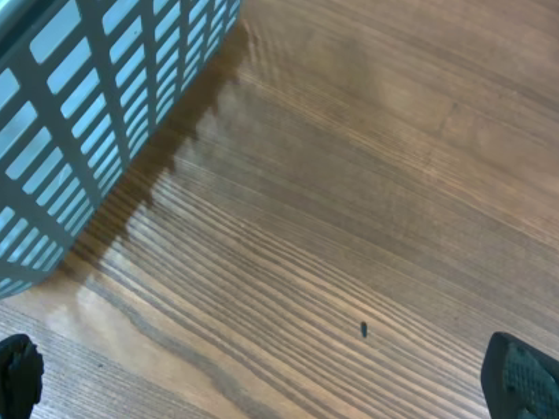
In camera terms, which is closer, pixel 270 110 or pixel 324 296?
pixel 324 296

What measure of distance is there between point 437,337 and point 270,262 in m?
0.159

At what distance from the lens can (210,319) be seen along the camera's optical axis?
1.196ft

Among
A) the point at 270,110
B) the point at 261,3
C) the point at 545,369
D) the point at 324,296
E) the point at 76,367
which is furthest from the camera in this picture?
the point at 261,3

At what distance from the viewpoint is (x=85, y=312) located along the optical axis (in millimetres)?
350

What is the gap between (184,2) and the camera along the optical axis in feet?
0.825

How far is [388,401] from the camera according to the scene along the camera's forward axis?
369 mm

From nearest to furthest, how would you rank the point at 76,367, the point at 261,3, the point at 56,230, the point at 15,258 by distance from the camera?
1. the point at 15,258
2. the point at 56,230
3. the point at 76,367
4. the point at 261,3

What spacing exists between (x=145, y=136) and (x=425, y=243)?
26.5 centimetres

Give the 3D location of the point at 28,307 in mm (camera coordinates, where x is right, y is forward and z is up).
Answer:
(-199, 343, -78)

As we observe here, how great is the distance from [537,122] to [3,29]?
1.667 feet

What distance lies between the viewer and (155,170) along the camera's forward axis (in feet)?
1.289

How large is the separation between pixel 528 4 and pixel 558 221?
268 millimetres

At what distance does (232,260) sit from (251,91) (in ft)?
0.554

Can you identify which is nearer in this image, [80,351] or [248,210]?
[80,351]

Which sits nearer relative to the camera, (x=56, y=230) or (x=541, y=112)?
(x=56, y=230)

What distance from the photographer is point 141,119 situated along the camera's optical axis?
309 mm

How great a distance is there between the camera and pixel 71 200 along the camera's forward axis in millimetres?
270

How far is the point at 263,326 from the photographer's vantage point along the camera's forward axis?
0.370 meters

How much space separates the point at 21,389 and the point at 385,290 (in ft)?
1.125

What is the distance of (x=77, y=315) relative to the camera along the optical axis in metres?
0.348

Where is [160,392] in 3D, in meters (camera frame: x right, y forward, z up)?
(-0.092, 0.343, -0.142)

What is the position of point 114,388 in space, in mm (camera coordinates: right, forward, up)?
(-127, 338, -138)
